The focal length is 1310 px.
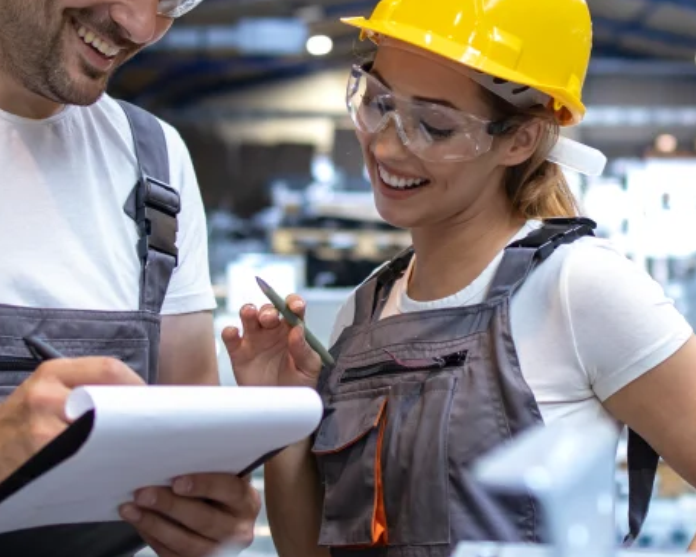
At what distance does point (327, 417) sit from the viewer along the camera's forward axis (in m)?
1.90

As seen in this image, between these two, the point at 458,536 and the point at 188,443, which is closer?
the point at 188,443

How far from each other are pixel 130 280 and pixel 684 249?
43.6 ft

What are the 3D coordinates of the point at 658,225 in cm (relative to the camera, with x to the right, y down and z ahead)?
(321, -56, 1372)

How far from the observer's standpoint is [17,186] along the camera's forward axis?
5.78ft

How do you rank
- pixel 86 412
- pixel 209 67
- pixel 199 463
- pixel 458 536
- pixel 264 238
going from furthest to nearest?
pixel 209 67 → pixel 264 238 → pixel 458 536 → pixel 199 463 → pixel 86 412

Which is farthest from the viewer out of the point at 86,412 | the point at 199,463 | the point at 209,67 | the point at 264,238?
the point at 209,67

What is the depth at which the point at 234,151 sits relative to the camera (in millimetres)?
21567

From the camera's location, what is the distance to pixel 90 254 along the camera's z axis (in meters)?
1.82

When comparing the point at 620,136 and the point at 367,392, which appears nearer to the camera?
the point at 367,392

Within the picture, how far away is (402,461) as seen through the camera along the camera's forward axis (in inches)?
69.6

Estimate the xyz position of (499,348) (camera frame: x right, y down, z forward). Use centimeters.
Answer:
(20, 9, 178)

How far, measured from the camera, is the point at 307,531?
197 cm

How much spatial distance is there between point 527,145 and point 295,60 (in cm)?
2219

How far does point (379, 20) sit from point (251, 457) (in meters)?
0.82

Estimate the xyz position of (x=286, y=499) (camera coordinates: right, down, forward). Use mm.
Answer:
(-92, 327, 1960)

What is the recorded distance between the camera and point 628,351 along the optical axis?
1.78m

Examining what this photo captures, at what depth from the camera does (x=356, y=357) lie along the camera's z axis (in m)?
1.92

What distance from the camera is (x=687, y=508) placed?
5.88 meters

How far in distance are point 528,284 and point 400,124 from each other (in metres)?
0.31

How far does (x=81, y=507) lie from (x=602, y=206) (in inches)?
447

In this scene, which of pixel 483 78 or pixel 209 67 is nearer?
pixel 483 78

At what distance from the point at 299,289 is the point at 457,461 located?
5.16m
